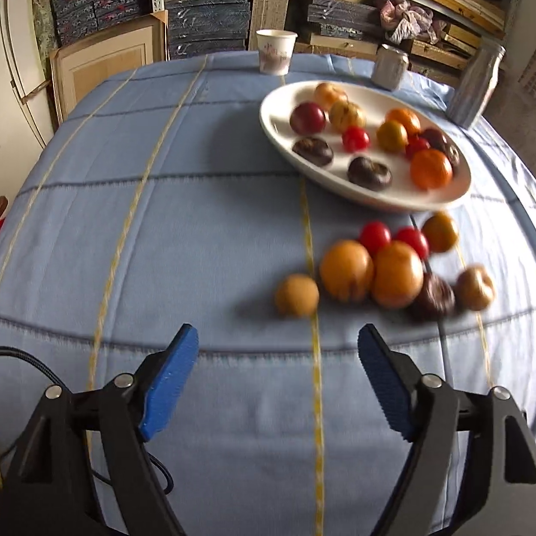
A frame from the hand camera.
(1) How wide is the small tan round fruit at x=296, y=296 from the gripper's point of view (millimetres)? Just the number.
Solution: 28
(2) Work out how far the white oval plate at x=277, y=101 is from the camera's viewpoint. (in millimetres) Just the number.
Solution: 274
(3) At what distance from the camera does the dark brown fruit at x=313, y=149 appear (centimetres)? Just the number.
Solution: 21.8
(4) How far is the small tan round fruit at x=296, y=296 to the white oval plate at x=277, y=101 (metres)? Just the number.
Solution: 0.241
